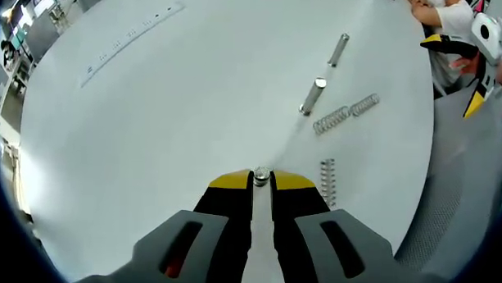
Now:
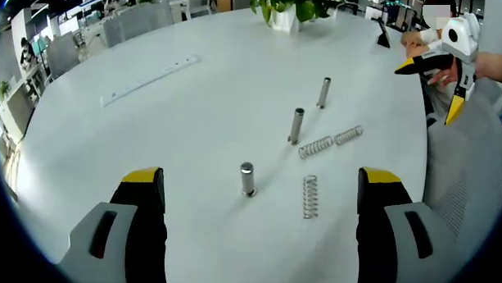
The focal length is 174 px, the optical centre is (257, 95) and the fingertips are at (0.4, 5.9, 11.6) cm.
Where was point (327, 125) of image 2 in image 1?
[340, 88]
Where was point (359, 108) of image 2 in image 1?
[371, 72]
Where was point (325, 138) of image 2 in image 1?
[341, 108]
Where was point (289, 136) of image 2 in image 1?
[302, 107]
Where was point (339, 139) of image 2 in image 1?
[355, 110]
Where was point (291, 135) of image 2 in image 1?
[305, 106]
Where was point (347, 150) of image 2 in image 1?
[364, 123]
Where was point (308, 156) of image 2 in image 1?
[324, 131]
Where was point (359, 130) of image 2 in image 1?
[375, 98]
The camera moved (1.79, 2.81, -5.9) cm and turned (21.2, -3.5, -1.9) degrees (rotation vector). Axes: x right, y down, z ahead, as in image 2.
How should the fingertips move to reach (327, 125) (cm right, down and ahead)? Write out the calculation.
Match in image 1: (340, 88)
Lens distortion: small
Corrected for the turn = (340, 88) rotated by (-21.2, 3.5, 1.9) degrees = (358, 159)
Disparity in y = 159 - 125 = 34 px
Pixels from centre = 159 - 95 = 64 px
Depth = (focal length * move down - pixels from centre * move ahead) / disparity = (174 * 2.81 - 64 * (-5.9)) / 34 = (488.94 - (-377.6)) / 34 = 866.54 / 34 = 25.5 cm
Right of the camera ~ 11.0 cm
Down from the camera ~ 4.6 cm
From the fingertips = (right, down, depth) - fingertips = (11.0, 4.6, 25.5) - (0.4, 5.9, 11.6) = (10.6, -1.3, 13.9) cm
Between the fingers? no
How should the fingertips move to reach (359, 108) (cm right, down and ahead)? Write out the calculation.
Match in image 1: (371, 72)
Lens distortion: too large to triangulate
Depth by eye ~ 29.5 cm
Right of the camera ~ 19.8 cm
Down from the camera ~ 2.5 cm
From the fingertips = (right, down, depth) - fingertips = (19.8, 2.5, 29.5) - (0.4, 5.9, 11.6) = (19.4, -3.4, 17.9) cm
Between the fingers? no
